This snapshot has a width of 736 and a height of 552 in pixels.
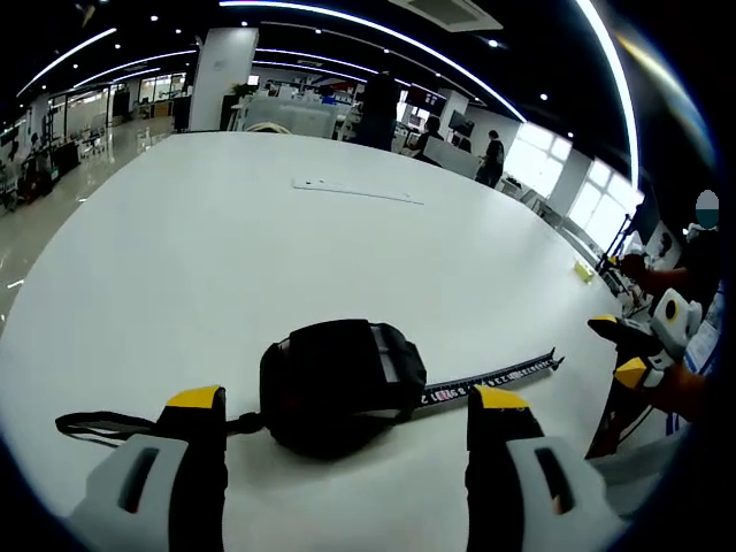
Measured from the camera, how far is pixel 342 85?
484.3 centimetres

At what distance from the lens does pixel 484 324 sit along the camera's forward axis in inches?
10.46

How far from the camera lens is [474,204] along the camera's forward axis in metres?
0.74

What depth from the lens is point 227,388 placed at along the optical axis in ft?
0.45

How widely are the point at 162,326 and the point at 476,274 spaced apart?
0.41m

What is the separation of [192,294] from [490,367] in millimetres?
300

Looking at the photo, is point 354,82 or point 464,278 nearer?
point 464,278

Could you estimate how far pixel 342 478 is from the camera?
11.4cm

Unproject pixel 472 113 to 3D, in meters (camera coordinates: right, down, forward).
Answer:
(3.393, -5.013, 5.378)

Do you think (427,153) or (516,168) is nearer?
(427,153)

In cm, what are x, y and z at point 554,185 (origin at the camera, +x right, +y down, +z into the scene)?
(449.6, -218.3, 386.5)

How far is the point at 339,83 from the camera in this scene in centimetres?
480.5

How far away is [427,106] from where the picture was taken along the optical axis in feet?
9.12

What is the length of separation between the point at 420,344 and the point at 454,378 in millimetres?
47

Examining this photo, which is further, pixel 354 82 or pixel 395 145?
pixel 354 82

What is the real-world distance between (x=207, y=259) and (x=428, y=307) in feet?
0.80

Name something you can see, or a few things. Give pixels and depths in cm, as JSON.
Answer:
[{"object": "case", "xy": [339, 385], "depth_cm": 8.7}]

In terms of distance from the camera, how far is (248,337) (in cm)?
17.2
